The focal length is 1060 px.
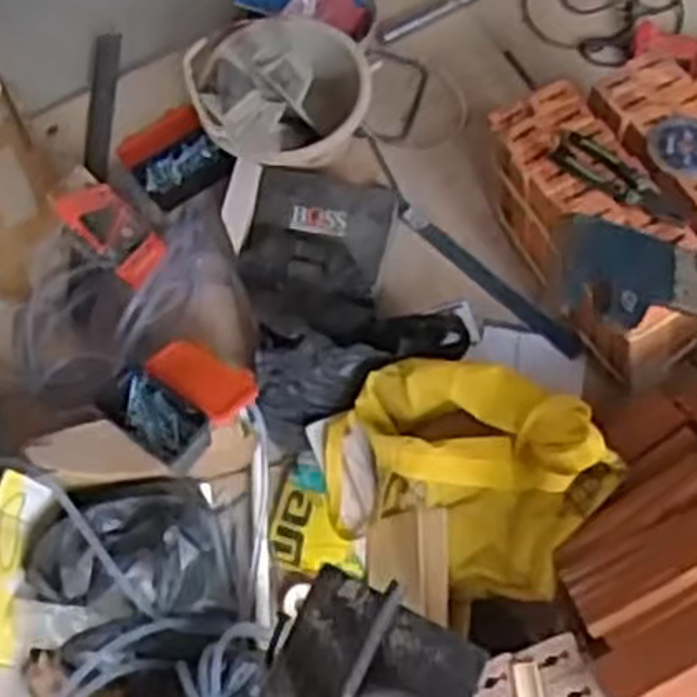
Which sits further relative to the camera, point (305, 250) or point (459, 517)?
point (305, 250)

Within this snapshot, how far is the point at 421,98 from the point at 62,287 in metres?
0.625

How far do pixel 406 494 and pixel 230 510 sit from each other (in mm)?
235

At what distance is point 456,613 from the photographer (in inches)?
51.06

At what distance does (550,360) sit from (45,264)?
744 mm

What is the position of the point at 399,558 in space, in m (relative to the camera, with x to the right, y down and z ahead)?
(0.061, 0.249, 1.326)

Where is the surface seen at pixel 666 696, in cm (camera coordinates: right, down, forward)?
(30.8, 33.3, 109.3)

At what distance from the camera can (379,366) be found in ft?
4.618

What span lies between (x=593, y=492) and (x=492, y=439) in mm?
131

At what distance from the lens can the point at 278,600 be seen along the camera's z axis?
1404 mm

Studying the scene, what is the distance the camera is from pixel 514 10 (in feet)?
5.565

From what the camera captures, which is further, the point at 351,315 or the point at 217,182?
the point at 217,182

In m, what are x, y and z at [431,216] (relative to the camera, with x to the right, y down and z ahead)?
(0.125, -0.201, 1.586)

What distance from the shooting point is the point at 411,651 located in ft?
1.529

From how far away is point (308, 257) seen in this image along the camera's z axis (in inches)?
58.64

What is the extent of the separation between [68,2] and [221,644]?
119.4cm

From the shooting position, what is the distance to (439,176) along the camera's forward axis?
5.295ft

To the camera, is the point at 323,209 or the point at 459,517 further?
the point at 323,209

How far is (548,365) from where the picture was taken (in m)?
1.492

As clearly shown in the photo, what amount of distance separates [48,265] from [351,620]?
3.917ft

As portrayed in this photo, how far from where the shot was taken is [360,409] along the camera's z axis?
1.373m
